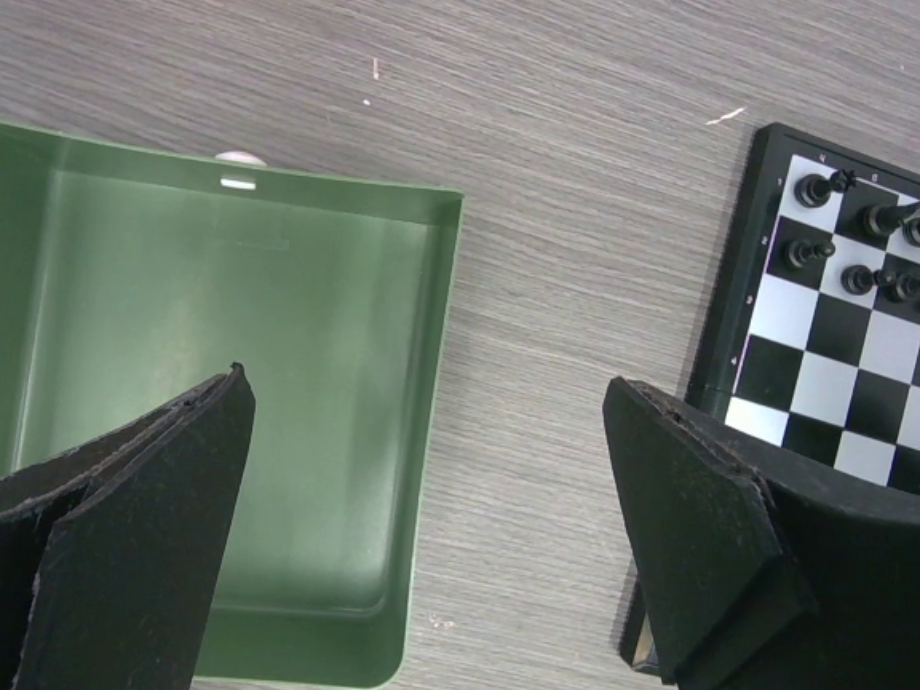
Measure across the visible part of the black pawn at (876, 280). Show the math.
Actual size ~ 2.8 cm
Edges: (842, 280), (895, 280)
Apparent size = 895 - 842 = 53 px
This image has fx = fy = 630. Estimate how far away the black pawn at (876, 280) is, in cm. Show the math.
Depth = focal length * actual size / apparent size = 630 * 2.8 / 53 = 33.3 cm
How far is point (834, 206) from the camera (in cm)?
32.1
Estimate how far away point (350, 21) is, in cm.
30.5
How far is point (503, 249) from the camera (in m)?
0.312
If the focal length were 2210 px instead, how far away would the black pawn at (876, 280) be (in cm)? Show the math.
Depth = focal length * actual size / apparent size = 2210 * 2.8 / 53 = 116.8 cm
